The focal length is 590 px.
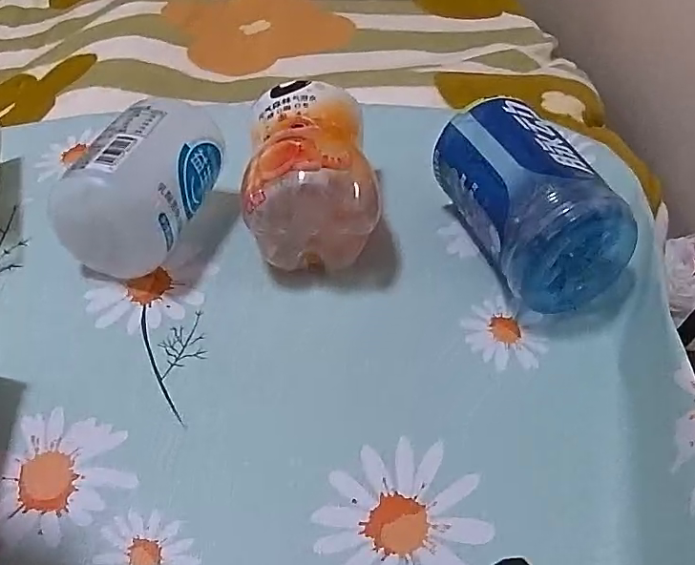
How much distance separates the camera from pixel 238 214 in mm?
299

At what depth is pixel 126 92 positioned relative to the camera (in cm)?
69.1

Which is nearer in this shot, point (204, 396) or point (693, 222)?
point (204, 396)

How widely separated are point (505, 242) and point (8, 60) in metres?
0.98

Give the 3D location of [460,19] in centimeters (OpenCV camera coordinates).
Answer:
(19.5, -42.5, 86.8)

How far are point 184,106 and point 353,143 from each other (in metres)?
0.08

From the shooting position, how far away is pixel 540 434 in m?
0.22

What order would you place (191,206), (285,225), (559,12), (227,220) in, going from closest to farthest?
1. (285,225)
2. (191,206)
3. (227,220)
4. (559,12)

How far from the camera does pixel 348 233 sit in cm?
24.8

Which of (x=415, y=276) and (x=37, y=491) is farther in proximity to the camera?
(x=415, y=276)

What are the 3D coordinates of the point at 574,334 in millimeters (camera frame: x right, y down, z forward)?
(105, 20, 257)

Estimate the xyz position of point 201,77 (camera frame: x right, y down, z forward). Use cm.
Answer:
(-18.5, -28.6, 75.5)

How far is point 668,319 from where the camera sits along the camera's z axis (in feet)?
0.68

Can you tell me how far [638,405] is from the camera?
0.22 m

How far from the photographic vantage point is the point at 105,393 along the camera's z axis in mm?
226

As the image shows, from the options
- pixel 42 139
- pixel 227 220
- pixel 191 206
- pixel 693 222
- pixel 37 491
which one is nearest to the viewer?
pixel 37 491

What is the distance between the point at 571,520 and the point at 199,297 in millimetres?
185

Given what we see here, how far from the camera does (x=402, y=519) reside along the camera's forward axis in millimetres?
197

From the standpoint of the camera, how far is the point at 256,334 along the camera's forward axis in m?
0.25

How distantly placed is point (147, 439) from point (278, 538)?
0.07m

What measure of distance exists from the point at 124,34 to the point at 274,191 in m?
0.71

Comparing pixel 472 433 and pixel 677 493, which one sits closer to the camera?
pixel 677 493

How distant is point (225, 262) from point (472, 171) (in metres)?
0.12
